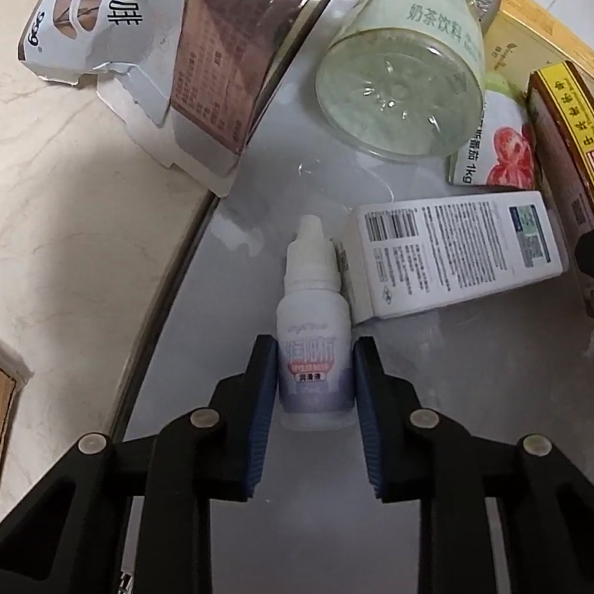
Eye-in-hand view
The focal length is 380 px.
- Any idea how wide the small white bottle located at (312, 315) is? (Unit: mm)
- 21 mm
